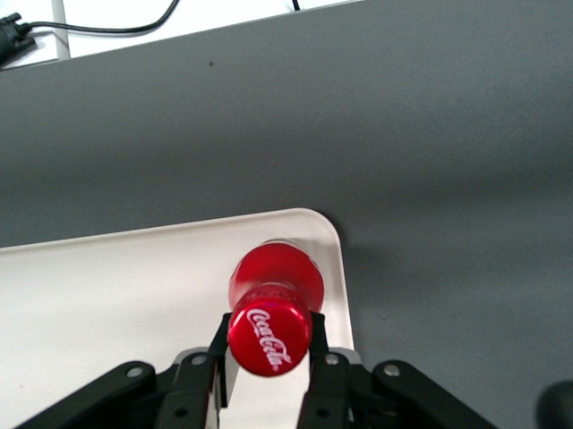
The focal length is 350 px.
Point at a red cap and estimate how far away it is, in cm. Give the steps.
Location: (271, 322)
Edges: (256, 374), (284, 287)
Span in the image = sqrt((284 - 256)^2 + (374 - 287)^2) = 91 px
Actual span: about 2.9 cm
Distance = focal length * actual span / span in the image = 350 * 2.9 / 91 = 11.2 cm
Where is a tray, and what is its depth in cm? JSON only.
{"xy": [90, 304], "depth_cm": 30.2}
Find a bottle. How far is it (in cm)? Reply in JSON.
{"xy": [275, 285], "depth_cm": 12.1}
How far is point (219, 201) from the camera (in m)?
0.301
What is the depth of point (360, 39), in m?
0.302
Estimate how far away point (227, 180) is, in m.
0.302
